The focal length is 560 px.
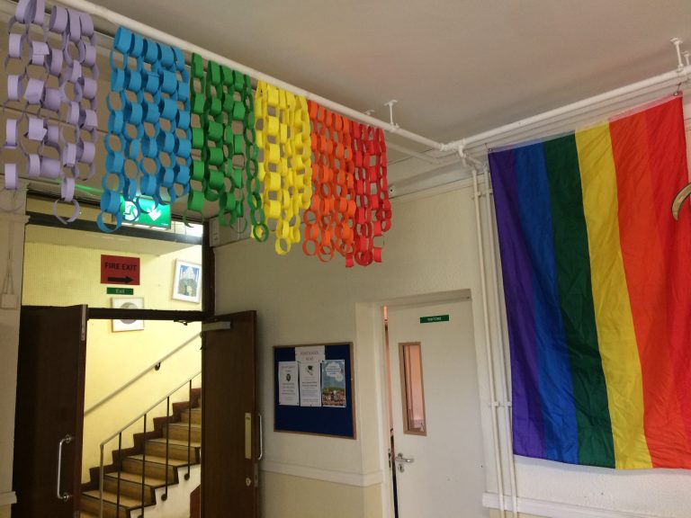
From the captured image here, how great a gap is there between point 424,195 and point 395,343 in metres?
1.08

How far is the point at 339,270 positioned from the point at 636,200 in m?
2.05

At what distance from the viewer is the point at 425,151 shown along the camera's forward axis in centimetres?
367

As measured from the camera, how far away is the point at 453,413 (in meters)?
3.57

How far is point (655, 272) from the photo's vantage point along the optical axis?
2.66m

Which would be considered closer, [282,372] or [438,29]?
[438,29]

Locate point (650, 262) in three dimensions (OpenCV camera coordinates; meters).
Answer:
(1.46, 0.02, 2.68)

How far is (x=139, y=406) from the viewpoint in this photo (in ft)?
21.1

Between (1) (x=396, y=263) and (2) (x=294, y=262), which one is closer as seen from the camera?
(1) (x=396, y=263)

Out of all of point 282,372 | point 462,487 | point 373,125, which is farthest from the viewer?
point 282,372

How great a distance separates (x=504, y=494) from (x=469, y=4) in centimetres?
252

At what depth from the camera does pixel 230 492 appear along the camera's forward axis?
14.4ft

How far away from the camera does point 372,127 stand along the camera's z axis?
2.70 m

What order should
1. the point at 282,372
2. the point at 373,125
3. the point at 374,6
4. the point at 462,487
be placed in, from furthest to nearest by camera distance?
the point at 282,372
the point at 462,487
the point at 373,125
the point at 374,6

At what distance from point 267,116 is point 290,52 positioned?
0.40 m

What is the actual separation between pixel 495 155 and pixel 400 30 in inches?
47.2

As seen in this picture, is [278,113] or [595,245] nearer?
[278,113]

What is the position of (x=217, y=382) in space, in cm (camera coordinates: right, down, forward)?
(-108, 104, 471)

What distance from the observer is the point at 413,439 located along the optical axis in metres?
3.77

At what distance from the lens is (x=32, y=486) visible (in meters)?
3.58

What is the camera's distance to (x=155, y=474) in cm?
580

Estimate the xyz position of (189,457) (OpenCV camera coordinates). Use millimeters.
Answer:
(-1614, 2051, 5773)

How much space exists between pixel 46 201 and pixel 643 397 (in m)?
4.00
